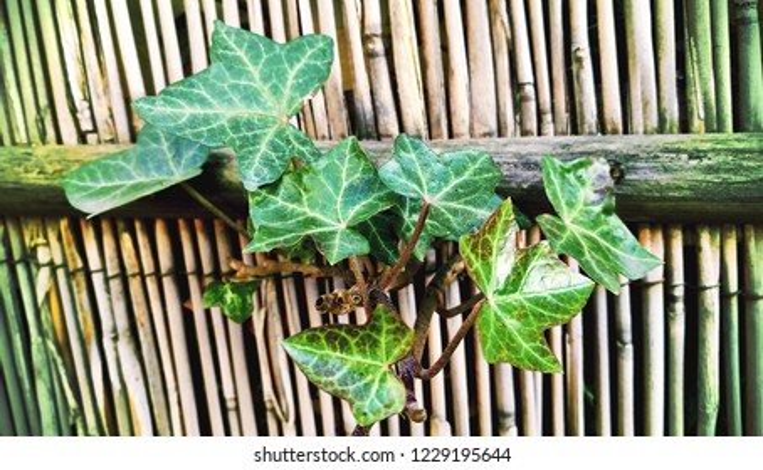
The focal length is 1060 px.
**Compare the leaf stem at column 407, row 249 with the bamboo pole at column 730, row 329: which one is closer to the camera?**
The leaf stem

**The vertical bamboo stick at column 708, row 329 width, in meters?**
Approximately 0.010 m

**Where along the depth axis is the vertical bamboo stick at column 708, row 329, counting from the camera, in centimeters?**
Approximately 48.3 cm

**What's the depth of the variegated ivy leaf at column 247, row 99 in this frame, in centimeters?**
Approximately 44.0 cm

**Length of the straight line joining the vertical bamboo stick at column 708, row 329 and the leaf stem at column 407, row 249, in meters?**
Approximately 0.158 m

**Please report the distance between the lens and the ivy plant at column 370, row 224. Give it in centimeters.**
Approximately 44.0 cm

